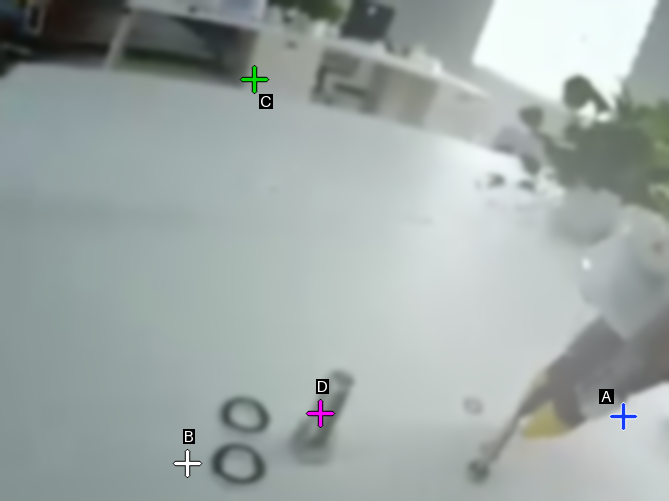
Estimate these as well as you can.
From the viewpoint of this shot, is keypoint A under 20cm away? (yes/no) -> No
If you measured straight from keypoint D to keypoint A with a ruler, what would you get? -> 39.6cm
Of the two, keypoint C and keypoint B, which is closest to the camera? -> Keypoint B
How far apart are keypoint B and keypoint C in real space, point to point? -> 316.5cm
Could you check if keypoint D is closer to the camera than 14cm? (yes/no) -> No
